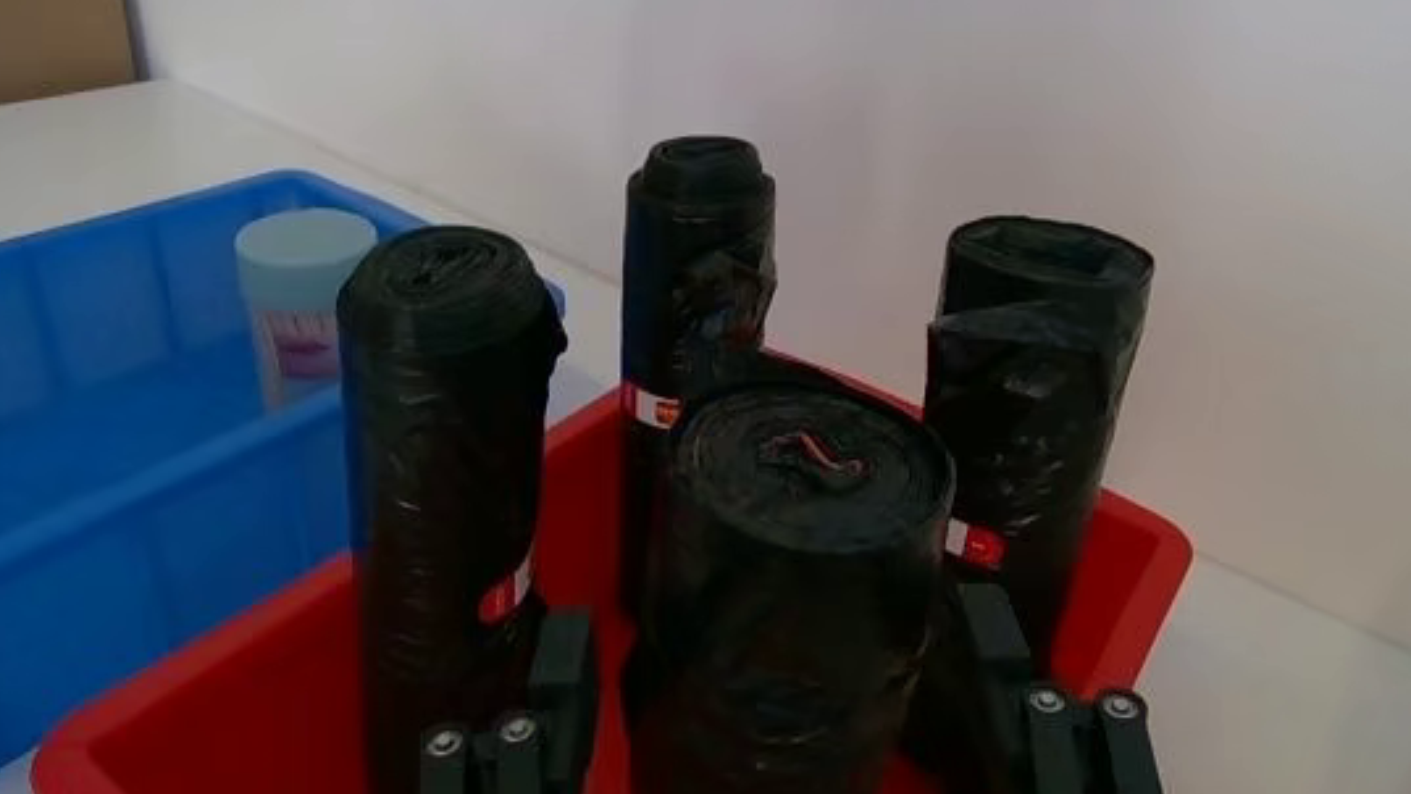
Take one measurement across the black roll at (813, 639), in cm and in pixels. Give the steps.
Real span ~ 4.3 cm
Opposite edges: (655, 609), (918, 660)
Span in the image = sqrt((918 - 655)**2 + (660 - 609)**2) = 268 px
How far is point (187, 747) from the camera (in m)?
0.223
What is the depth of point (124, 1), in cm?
74.4
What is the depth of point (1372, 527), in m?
0.361
